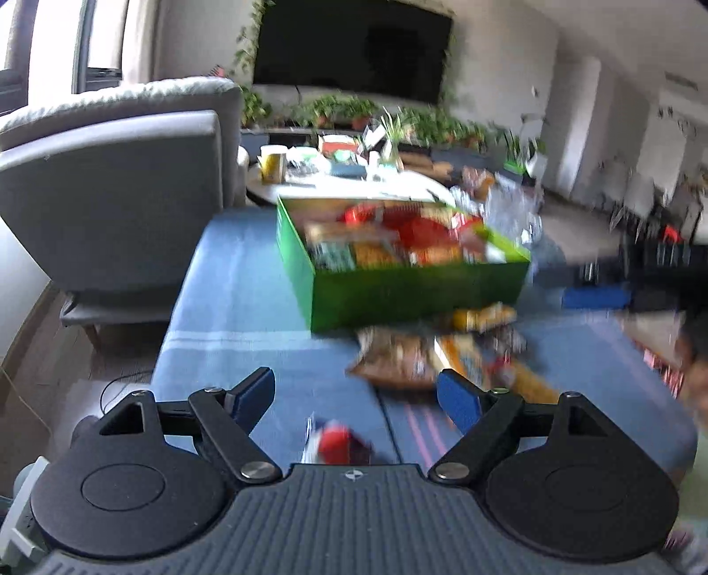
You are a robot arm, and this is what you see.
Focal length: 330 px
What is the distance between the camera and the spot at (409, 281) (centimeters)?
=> 31.2 cm
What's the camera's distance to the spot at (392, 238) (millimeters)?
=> 366 mm
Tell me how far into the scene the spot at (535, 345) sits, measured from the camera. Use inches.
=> 13.0 in
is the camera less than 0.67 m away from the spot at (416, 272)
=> yes
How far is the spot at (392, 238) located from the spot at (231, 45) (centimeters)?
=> 246.6 cm
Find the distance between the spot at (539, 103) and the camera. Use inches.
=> 108.9 in
